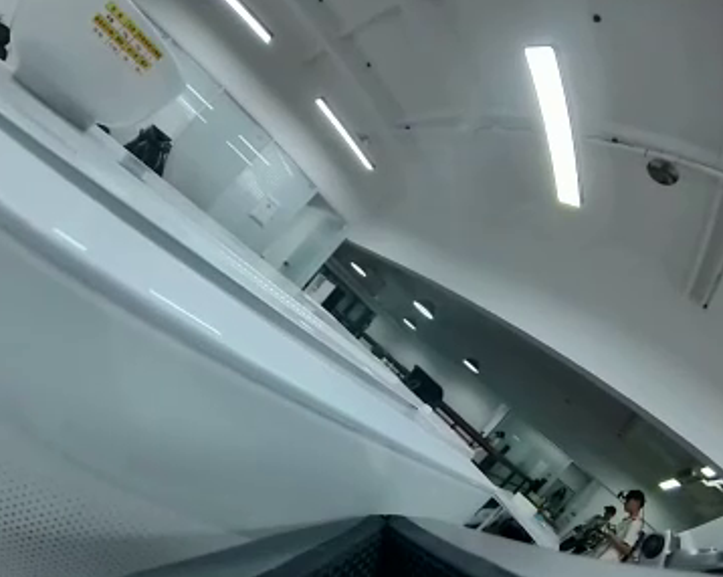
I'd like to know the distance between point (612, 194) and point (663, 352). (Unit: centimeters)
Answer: roughly 153.2 cm
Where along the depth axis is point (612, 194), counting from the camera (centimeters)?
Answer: roughly 237.6 cm
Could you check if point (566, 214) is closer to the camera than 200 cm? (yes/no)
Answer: no
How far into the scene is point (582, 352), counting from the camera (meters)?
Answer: roughly 2.486 m
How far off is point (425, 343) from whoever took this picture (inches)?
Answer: roughly 192.8 in
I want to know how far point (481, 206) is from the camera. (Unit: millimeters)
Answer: roughly 4058 mm
